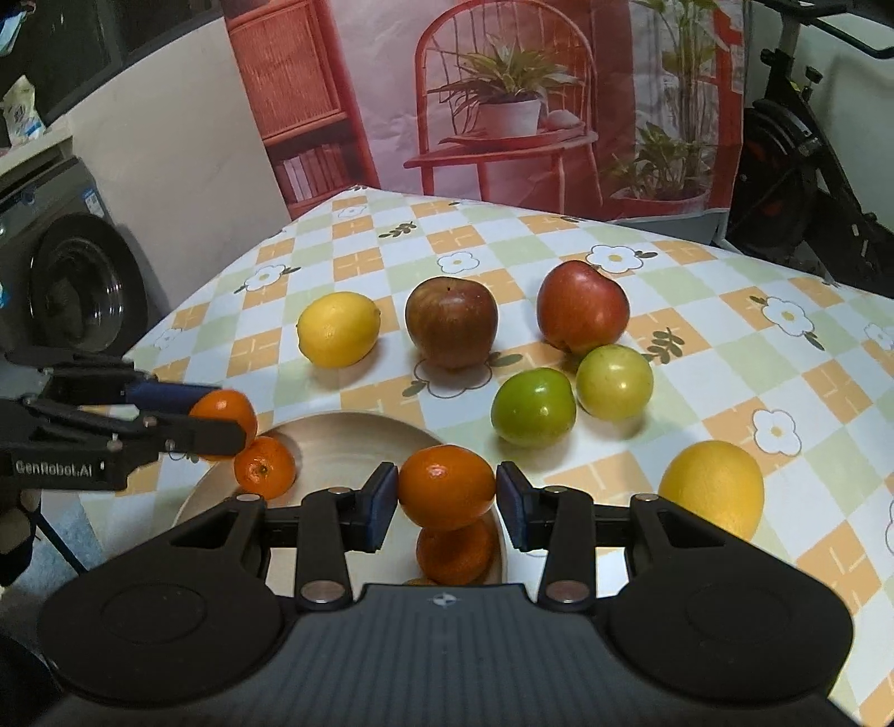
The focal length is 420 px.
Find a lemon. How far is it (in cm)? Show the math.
Pixel: (338, 329)
Opposite edges: (296, 330), (379, 330)
Span in the image = 379 - 296 = 83 px
Physical span ≈ 6.2 cm
Depth = focal length · physical span / span in the image = 420 · 6.2 / 83 = 31.4 cm
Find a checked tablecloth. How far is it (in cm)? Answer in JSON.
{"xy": [727, 347], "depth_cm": 26.8}
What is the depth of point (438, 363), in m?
0.284
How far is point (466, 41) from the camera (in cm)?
65.6
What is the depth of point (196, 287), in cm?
121.0
